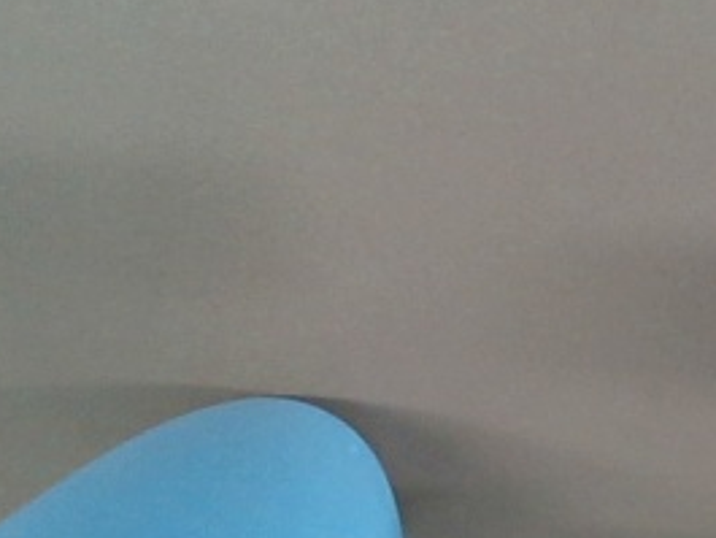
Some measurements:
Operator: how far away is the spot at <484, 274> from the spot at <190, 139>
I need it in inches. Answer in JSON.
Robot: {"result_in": 2.7}
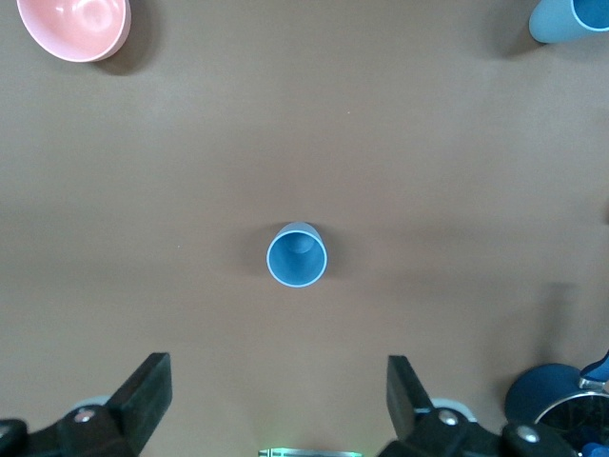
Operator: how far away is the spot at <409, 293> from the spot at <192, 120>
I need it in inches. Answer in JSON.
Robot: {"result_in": 17.1}
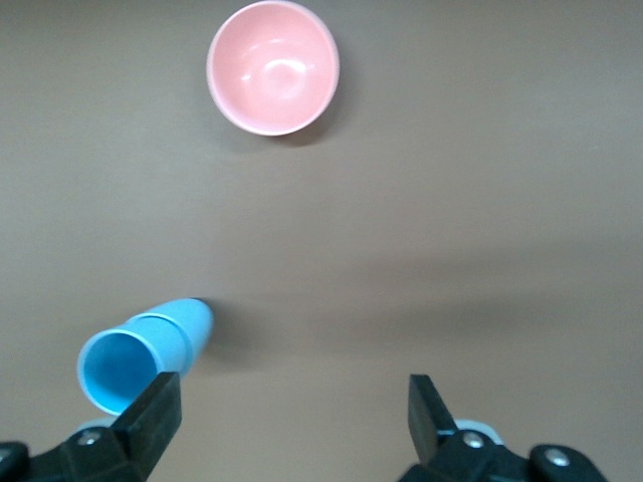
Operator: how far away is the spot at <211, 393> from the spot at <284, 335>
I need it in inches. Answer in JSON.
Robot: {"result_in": 5.0}
